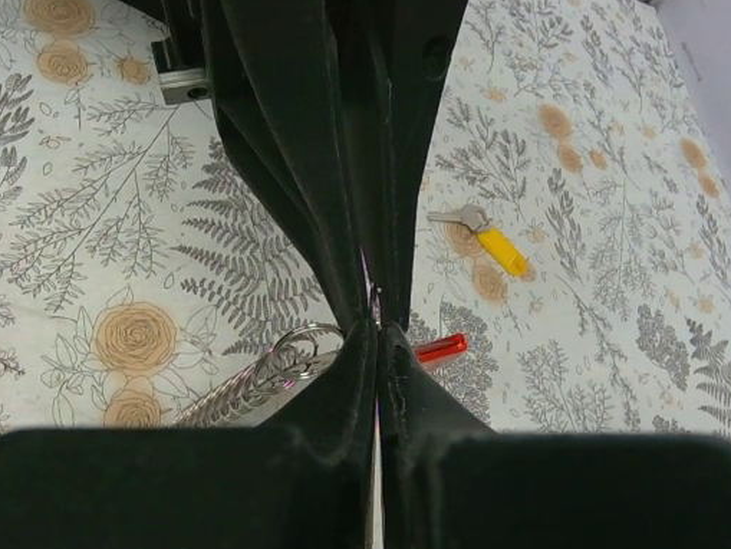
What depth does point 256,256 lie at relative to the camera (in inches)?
13.24

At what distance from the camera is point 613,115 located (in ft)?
1.840

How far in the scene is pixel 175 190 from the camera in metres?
0.332

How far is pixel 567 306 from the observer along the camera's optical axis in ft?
1.403

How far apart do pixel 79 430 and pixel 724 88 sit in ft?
2.551

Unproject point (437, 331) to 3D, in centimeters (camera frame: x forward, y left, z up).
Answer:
(36.9, -4.7, -3.7)

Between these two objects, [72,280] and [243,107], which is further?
[72,280]

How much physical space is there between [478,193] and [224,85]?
31.4 centimetres

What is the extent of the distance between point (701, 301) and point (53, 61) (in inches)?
21.27

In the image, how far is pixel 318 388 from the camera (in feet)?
0.322

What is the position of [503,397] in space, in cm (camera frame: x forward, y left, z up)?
(37.0, -9.1, -8.1)

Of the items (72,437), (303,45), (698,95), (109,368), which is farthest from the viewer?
(698,95)

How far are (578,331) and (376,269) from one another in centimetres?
31.5

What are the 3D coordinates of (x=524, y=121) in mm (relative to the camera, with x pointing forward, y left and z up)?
(494, -142, 136)

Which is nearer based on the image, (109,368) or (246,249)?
(109,368)

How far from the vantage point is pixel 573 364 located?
0.406m

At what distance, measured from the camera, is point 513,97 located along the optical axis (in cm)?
50.2

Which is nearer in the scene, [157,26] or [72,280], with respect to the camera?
[72,280]

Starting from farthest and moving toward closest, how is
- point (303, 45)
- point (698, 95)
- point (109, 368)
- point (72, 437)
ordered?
1. point (698, 95)
2. point (109, 368)
3. point (303, 45)
4. point (72, 437)

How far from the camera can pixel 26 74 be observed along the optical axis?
0.322 m

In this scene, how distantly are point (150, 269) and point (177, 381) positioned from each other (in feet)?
0.207

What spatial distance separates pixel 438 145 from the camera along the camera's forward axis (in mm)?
437

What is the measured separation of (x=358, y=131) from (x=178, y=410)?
203 mm
